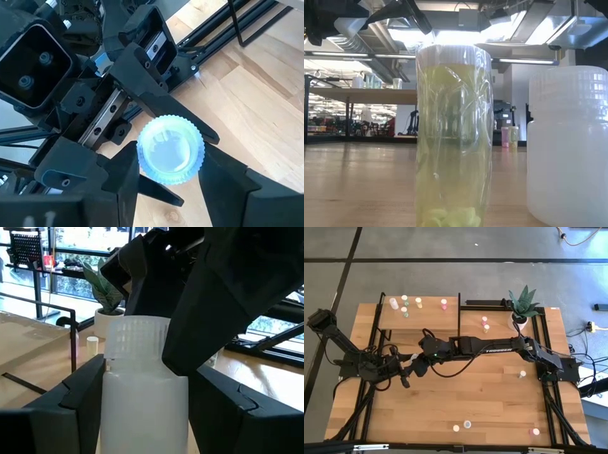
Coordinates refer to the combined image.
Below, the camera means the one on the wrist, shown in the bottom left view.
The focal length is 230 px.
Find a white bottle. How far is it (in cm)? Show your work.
Location: (143, 386)
Opposite edges: (103, 384), (188, 384)
Size in pixels = 188 − 103 = 85 px
Actual size ≈ 3.2 cm
Depth = focal length × actual size / size in pixels = 230 × 3.2 / 85 = 8.7 cm
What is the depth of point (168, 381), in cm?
8.2
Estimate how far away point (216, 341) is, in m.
0.086
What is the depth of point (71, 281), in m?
3.683
